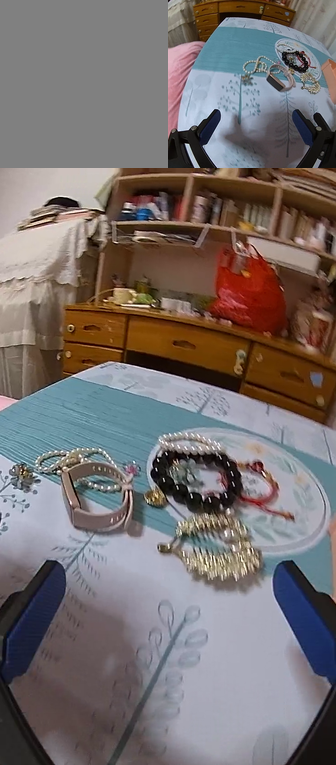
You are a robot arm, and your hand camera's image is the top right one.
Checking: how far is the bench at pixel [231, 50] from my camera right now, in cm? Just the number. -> 21.9
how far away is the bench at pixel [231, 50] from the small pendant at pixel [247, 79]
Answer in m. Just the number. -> 0.102
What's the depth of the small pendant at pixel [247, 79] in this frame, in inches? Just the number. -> 7.1
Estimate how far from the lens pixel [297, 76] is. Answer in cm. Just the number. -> 20.9
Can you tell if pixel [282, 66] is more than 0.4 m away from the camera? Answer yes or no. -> No
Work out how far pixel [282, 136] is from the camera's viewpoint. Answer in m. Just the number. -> 0.137
